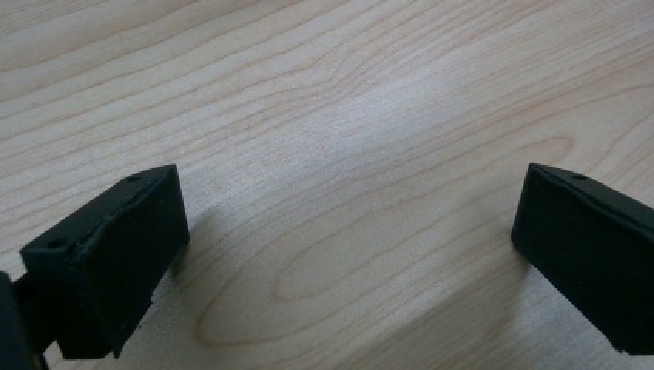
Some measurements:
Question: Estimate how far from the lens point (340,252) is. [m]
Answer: Around 0.093 m.

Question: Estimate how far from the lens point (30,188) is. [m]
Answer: Around 0.098 m.

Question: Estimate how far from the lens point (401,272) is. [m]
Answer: Around 0.091 m.

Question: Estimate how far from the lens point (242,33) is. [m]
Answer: Around 0.123 m.

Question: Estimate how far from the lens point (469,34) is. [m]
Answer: Around 0.124 m.

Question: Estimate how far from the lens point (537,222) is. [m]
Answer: Around 0.077 m.

